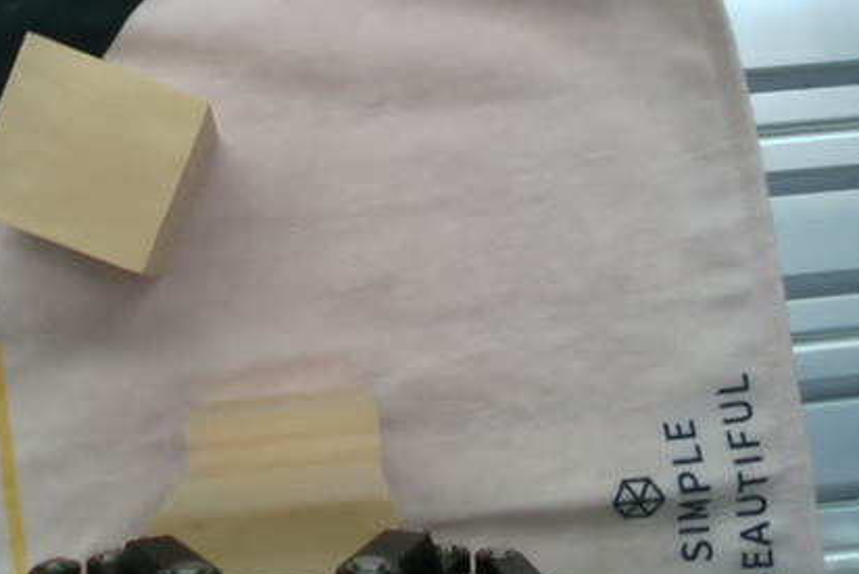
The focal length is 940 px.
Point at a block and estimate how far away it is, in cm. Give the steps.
Position in the image: (96, 147)
Opposite edges: (59, 243), (128, 71)
Apparent span = sqrt((128 - 59)^2 + (243 - 71)^2) = 185 px
Real span: about 5.8 cm
Depth = focal length * real span / apparent span = 940 * 5.8 / 185 = 29.5 cm
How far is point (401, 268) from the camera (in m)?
0.351
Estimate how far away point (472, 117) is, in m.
0.353
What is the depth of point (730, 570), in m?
0.348
